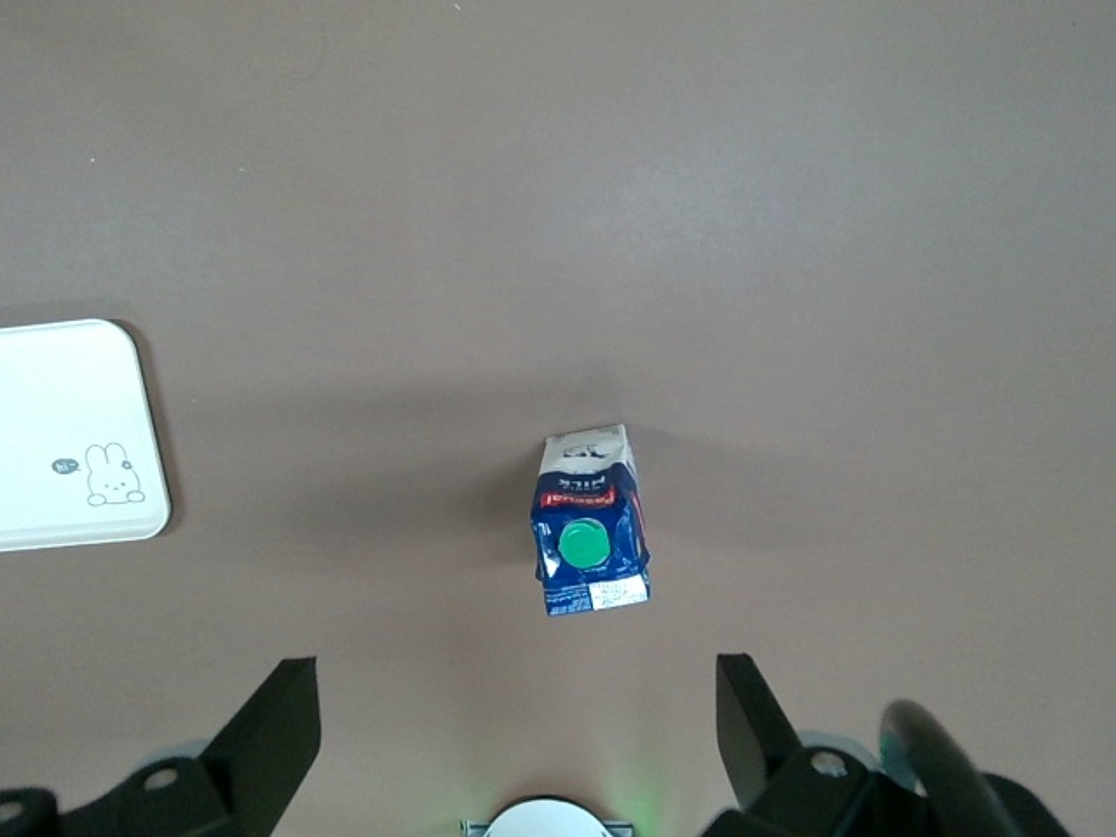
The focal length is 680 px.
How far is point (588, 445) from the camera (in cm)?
58.8
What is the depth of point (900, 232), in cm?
58.9
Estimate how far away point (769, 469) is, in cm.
63.8
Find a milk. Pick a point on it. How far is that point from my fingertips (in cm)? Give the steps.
Where the fingertips would meet: at (517, 667), depth ≈ 16.4 cm
Milk: at (592, 546), depth ≈ 44.3 cm
Forward = object depth - fingertip depth = 44.3 - 16.4 = 27.9 cm
Right of the fingertips ≈ 3.1 cm
Down from the fingertips ≈ 2.3 cm
Total distance = √(forward² + right² + down²) = √(27.9² + 3.1² + 2.3²) = 28.2 cm
